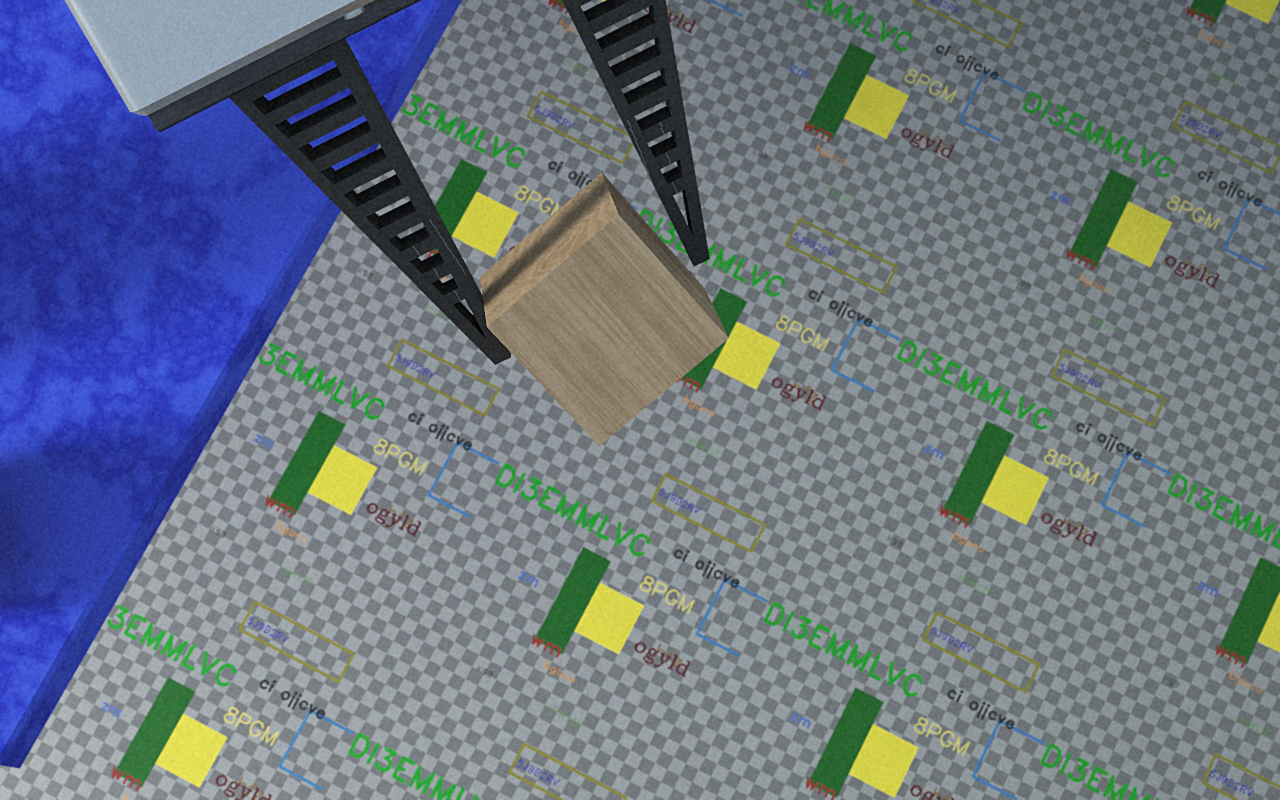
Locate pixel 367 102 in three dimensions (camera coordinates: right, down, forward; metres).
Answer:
(-0.059, -0.065, 0.456)

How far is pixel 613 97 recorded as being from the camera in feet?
1.52

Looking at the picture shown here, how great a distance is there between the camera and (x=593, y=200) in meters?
0.48

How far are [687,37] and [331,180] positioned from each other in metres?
1.14

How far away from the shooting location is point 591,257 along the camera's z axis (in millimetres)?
461

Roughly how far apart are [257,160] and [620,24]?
750 mm

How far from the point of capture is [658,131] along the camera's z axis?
0.47m

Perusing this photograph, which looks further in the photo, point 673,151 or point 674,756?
point 674,756

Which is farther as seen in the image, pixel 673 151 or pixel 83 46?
pixel 83 46

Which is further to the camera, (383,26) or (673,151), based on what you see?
(383,26)

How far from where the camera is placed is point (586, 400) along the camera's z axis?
0.47 meters

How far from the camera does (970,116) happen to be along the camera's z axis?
1.56 m

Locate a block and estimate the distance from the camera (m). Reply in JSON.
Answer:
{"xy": [600, 310], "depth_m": 0.465}

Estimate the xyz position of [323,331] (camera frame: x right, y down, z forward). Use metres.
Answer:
(-0.231, -0.050, 1.522)

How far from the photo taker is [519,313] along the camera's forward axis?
463 mm

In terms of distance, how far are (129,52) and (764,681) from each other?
1.09 m

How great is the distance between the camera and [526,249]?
1.604 feet

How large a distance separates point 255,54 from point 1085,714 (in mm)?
1138
